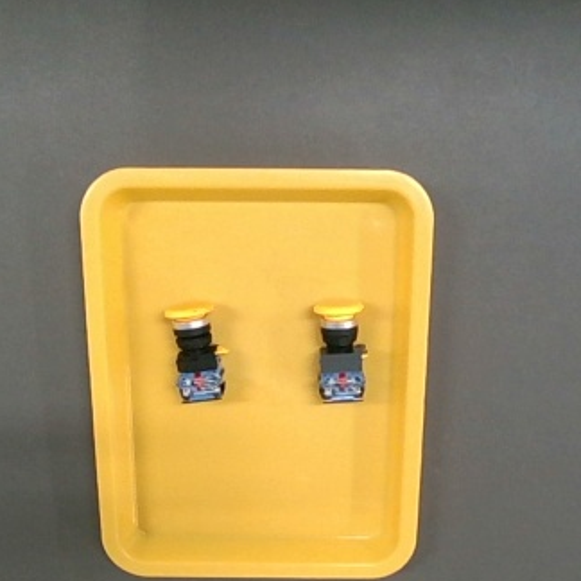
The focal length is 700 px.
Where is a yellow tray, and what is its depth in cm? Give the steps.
Position in the image: (262, 481)
Endpoints: (252, 577), (257, 171)
Size in pixels = sqrt((257 - 252)^2 + (577 - 171)^2) = 406 px
Actual size: about 33.3 cm
Depth = focal length * actual size / size in pixels = 700 * 33.3 / 406 = 57.4 cm
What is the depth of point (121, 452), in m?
0.57
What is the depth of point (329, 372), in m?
0.54
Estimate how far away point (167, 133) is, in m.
0.53
